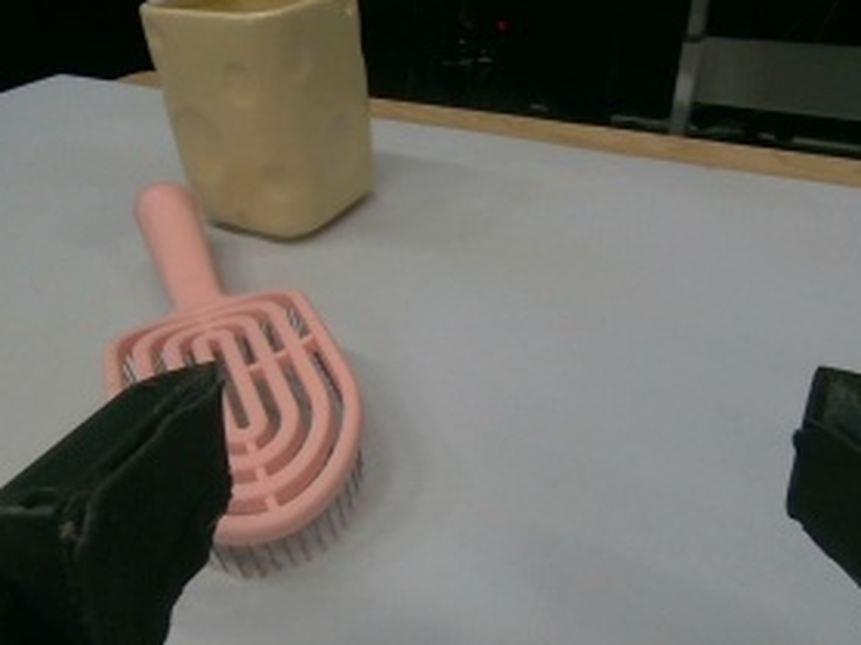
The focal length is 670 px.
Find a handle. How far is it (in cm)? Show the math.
Location: (165, 205)
Opposite edges: (151, 254), (201, 238)
Size in pixels = sqrt((201 - 151)^2 + (254 - 238)^2) = 52 px
True size ≈ 2.3 cm
Distance from the camera = focal length * true size / size in pixels = 670 * 2.3 / 52 = 29.6 cm
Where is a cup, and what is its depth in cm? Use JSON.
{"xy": [257, 57], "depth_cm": 29.2}
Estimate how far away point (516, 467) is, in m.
0.223
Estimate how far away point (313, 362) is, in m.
0.219
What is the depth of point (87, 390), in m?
0.266
